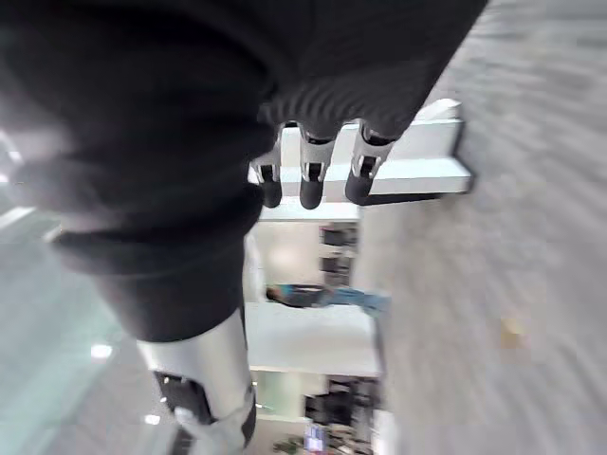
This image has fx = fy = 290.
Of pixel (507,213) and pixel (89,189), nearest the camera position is pixel (89,189).
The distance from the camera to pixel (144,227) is 67 mm.
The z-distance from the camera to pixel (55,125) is 59 mm.
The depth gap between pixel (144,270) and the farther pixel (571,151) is 886 mm.
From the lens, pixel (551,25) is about 1012 mm away.
